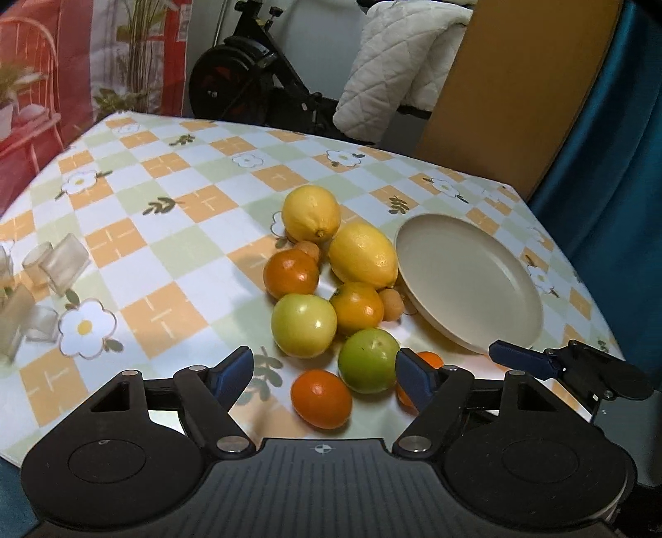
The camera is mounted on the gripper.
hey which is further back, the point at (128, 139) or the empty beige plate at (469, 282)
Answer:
That's the point at (128, 139).
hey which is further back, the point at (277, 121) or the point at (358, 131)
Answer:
That's the point at (277, 121).
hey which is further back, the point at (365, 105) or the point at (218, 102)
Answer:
That's the point at (218, 102).
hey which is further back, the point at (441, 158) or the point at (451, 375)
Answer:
That's the point at (441, 158).
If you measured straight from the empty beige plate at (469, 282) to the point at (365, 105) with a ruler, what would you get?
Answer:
Approximately 652mm.
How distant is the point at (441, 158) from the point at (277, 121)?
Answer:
Looks like 749mm.
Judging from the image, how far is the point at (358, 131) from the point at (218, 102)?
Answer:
It's about 715mm.
